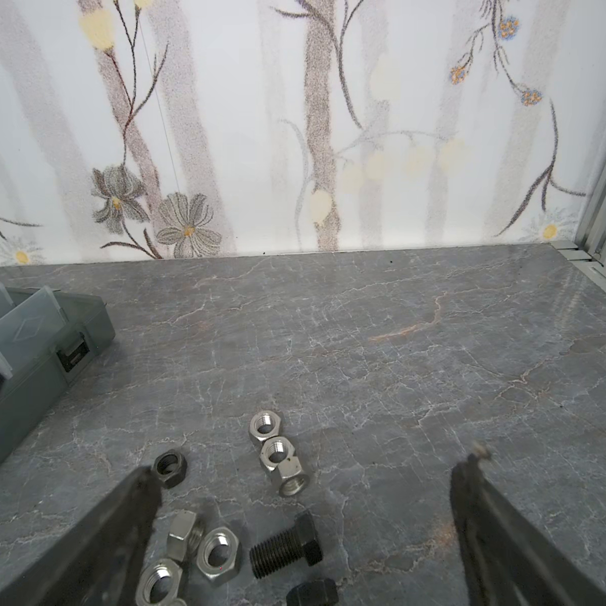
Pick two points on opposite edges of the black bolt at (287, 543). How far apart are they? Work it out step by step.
Real size ≈ 4.2 cm
Edges: (249, 554), (317, 535)
Apparent size = √((317 − 249)² + (554 − 535)²) = 71 px
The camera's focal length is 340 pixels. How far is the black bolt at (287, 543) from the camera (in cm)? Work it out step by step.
Depth = focal length × real size / apparent size = 340 × 4.2 / 71 = 20.1 cm
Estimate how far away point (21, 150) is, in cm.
47.0
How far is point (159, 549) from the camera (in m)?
0.220
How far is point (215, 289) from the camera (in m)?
0.457
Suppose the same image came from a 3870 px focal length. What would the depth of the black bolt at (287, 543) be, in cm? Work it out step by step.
Depth = focal length × real size / apparent size = 3870 × 4.2 / 71 = 228.9 cm
